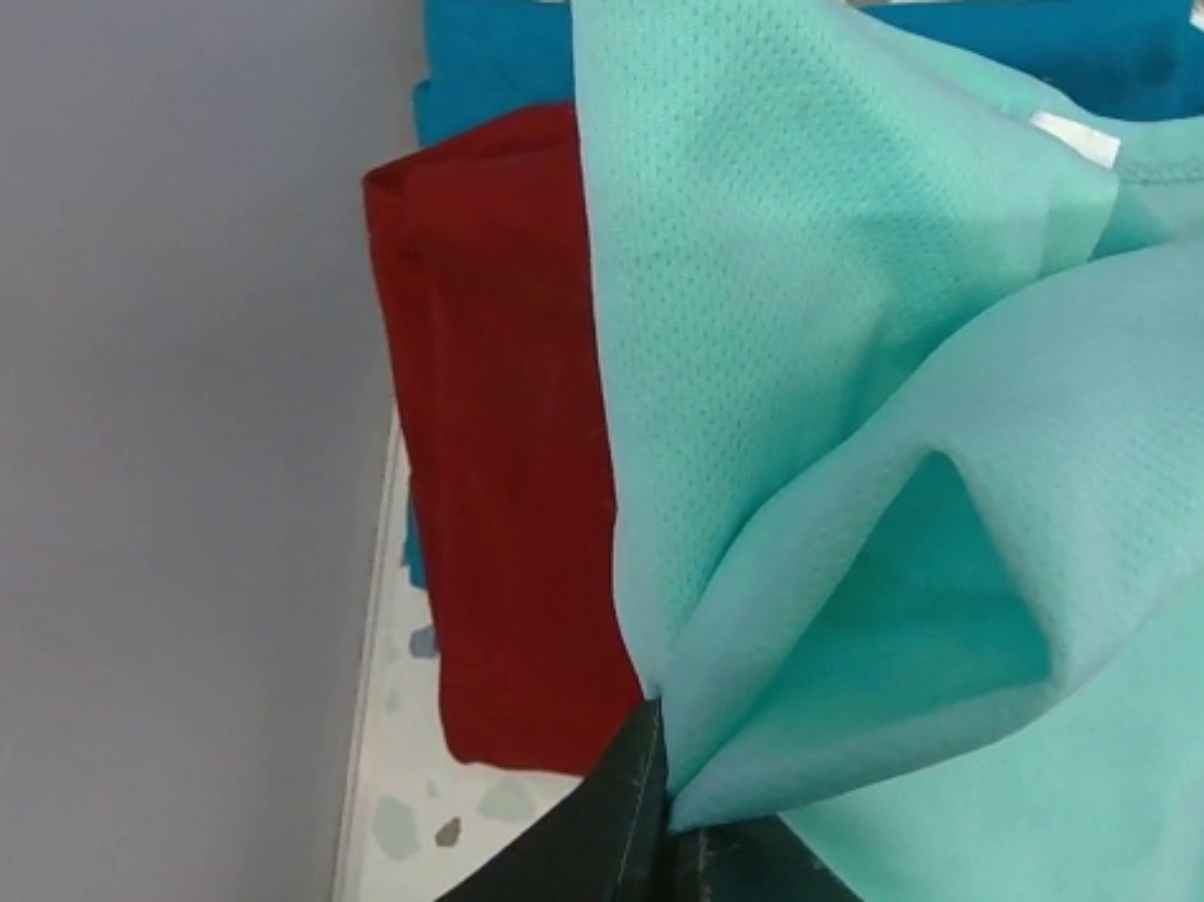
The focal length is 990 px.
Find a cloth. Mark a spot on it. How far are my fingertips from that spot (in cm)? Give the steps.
Where the fingertips would meet: pixel (684, 724), depth ≈ 14.8 cm
Cloth: pixel (477, 221), depth ≈ 26.8 cm
Forward = object depth - fingertip depth = 26.8 - 14.8 = 12.0 cm
Right of the fingertips ≈ -6.3 cm
Down from the fingertips ≈ -11.7 cm
Distance = sqrt(forward^2 + right^2 + down^2) = sqrt(12.0^2 + (-6.3)^2 + (-11.7)^2) = 17.9 cm
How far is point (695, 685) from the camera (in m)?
0.118
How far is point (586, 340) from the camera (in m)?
0.286
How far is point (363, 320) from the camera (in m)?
0.337
